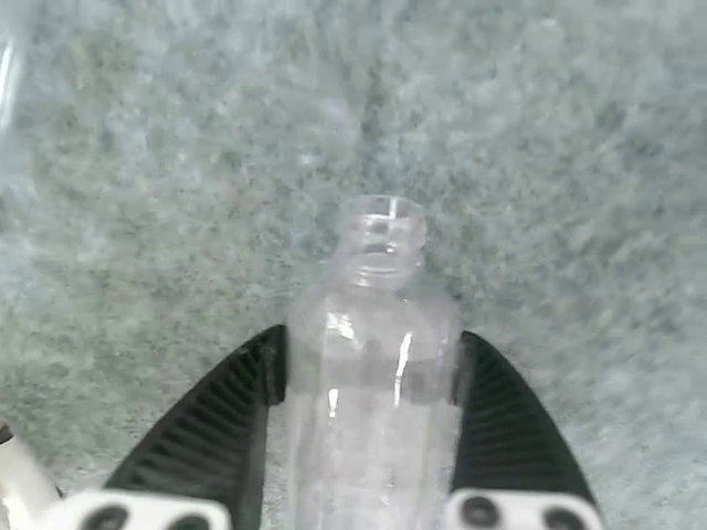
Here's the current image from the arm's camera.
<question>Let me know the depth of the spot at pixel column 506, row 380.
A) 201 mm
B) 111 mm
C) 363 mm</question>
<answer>B)</answer>
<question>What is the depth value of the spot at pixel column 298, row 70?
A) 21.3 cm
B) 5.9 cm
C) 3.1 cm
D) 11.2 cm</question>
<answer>D)</answer>
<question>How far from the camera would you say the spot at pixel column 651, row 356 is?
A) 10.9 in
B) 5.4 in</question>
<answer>B)</answer>
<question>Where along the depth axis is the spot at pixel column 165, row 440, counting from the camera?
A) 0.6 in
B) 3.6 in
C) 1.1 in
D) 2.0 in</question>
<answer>B)</answer>
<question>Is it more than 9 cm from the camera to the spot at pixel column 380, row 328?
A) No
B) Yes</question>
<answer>B)</answer>
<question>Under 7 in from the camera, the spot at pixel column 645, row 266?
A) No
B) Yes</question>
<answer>B)</answer>
